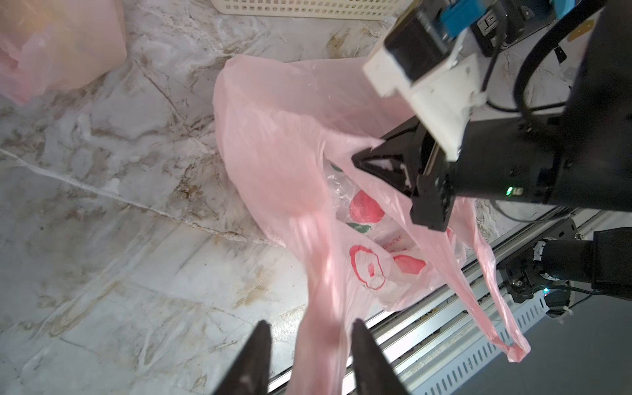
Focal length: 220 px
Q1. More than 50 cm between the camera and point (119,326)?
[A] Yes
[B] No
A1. [B] No

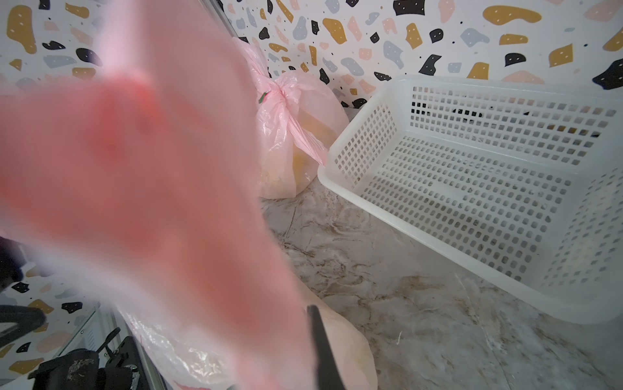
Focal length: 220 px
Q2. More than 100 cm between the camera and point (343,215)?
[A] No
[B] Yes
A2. [A] No

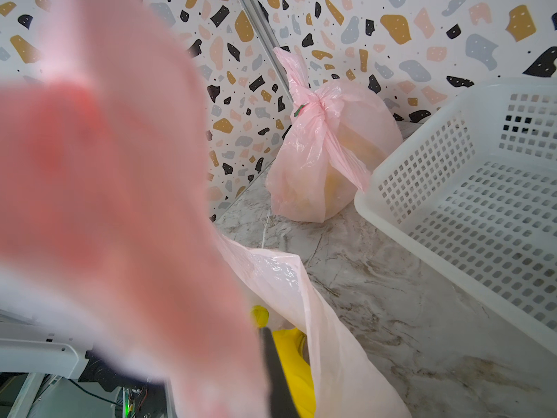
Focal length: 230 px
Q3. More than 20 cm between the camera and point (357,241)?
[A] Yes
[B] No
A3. [A] Yes

